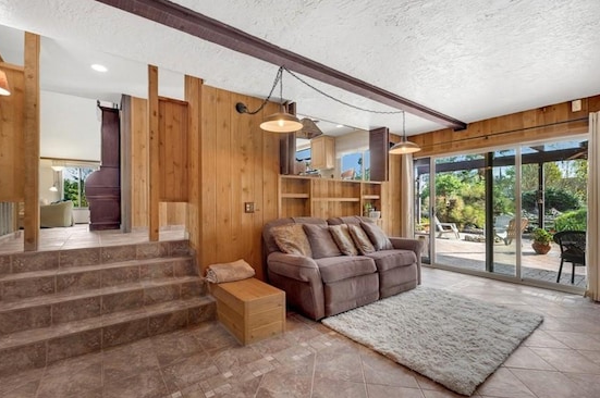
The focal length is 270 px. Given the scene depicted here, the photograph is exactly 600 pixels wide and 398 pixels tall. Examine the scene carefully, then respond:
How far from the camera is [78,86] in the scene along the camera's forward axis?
3698 mm

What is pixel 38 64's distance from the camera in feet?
8.12

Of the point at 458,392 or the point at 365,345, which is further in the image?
the point at 365,345

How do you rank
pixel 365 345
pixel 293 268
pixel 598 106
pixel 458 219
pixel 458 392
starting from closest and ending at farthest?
1. pixel 458 392
2. pixel 365 345
3. pixel 293 268
4. pixel 598 106
5. pixel 458 219

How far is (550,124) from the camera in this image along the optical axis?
408cm

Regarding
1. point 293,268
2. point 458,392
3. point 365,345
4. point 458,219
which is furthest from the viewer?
point 458,219

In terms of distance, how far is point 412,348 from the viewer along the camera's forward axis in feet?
7.55

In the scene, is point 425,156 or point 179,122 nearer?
point 179,122

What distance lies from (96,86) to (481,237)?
665 cm

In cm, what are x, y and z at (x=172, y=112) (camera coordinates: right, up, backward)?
(-157, 106, -320)

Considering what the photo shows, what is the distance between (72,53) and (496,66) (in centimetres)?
458

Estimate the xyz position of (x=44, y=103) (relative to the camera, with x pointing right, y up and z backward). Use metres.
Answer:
(-5.01, 1.86, -4.98)

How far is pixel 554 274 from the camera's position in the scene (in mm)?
4252

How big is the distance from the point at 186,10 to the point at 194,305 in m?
2.58

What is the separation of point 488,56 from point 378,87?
1.10 metres

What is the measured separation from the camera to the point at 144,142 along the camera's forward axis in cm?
450

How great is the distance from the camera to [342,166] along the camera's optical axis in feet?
24.6

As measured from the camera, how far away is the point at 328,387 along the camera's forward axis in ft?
6.00

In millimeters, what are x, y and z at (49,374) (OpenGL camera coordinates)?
(-1787, -1251, -1833)

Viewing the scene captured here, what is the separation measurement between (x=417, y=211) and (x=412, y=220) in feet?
1.06

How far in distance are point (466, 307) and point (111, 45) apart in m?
4.56

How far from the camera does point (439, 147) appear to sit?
529 centimetres

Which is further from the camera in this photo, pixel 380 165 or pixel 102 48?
pixel 380 165
